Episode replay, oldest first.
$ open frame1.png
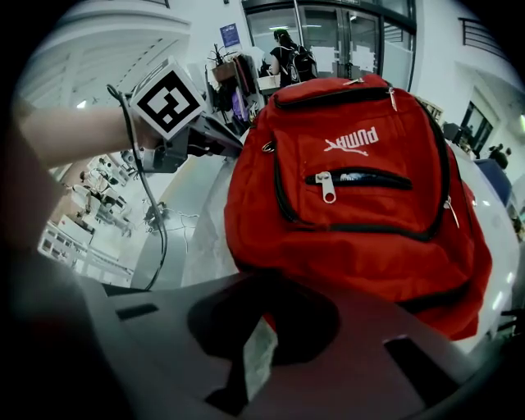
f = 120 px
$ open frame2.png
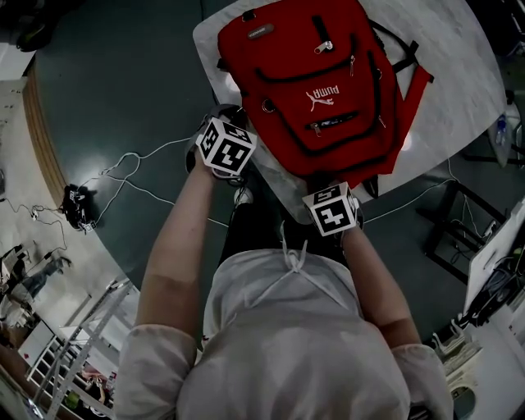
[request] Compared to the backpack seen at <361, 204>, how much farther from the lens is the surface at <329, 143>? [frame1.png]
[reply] 1.8 in
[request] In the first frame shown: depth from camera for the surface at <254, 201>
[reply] 5.7 in
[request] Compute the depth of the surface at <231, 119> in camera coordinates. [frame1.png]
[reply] 74.0 in
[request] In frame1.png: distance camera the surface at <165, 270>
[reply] 39.2 in
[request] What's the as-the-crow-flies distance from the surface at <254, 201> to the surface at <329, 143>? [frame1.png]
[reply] 5.2 in
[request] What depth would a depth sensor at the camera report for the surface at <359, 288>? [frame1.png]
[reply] 2.8 in
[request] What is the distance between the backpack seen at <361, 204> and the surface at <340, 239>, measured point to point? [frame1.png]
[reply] 2.1 in
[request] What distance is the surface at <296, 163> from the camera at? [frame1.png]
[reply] 6.0 in
